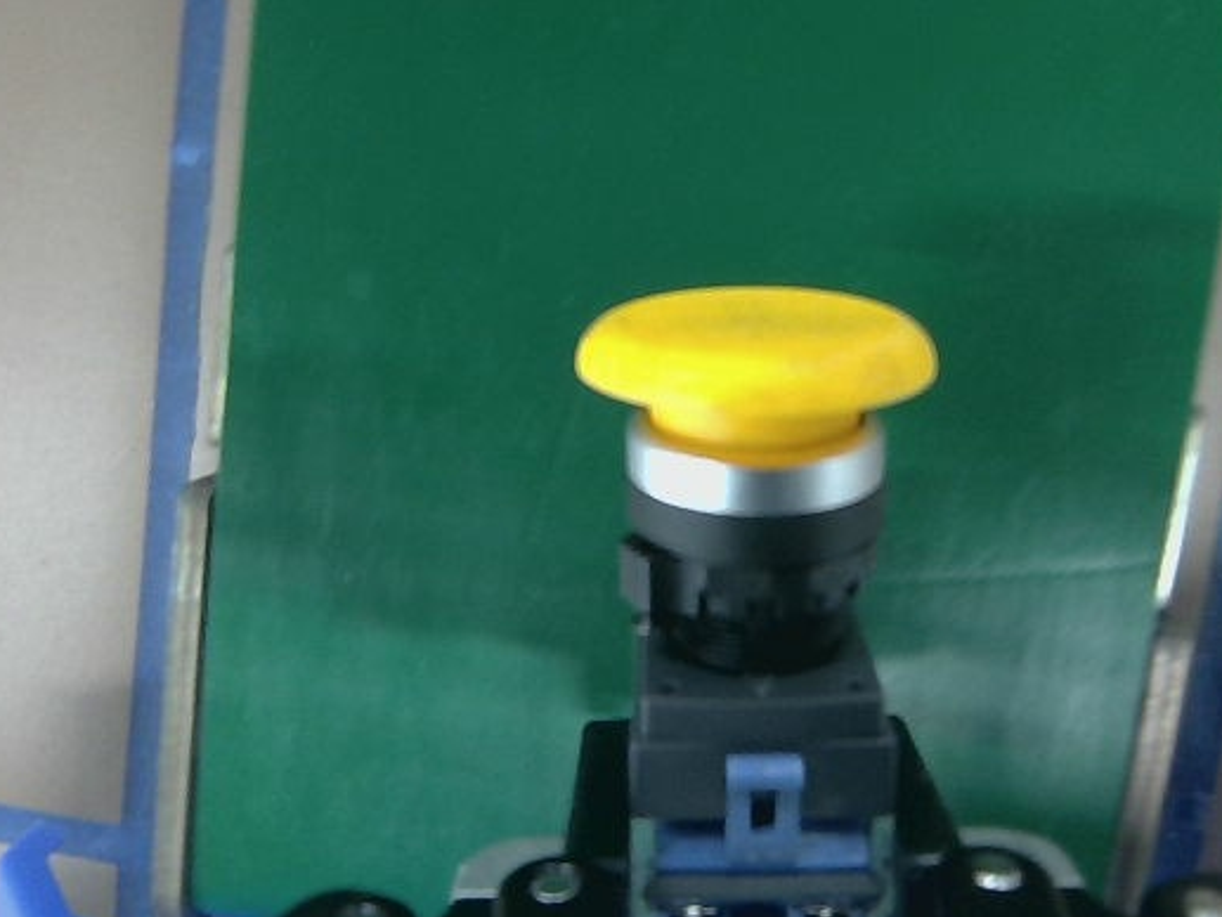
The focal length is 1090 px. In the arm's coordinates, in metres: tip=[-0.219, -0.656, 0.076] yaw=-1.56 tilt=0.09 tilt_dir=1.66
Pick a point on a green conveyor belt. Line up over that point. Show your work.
Green conveyor belt: pixel (580, 69)
Spot straight below the gripper: (741, 791)
Gap right in the image: about -0.025 m
Gap up in the image: about 0.108 m
Image right, in the arm's axes = (cos(yaw), sin(yaw)) = (cos(-1.56), sin(-1.56)) = (0.011, -1.000)
Image up, in the arm's axes = (-sin(yaw), cos(yaw)) = (1.000, 0.011)
Move = gap right * image right + gap up * image up = -0.025 * (0.011, -1.000) + 0.108 * (1.000, 0.011) = (0.108, 0.026) m
New position = tip + move = (-0.219, -0.656) + (0.108, 0.026) = (-0.111, -0.630) m
Distance to move = sqrt(0.108^2 + 0.026^2) = 0.111 m
Lined up before the move (within 0.02 m)? 0.111 >= 0.02, so no
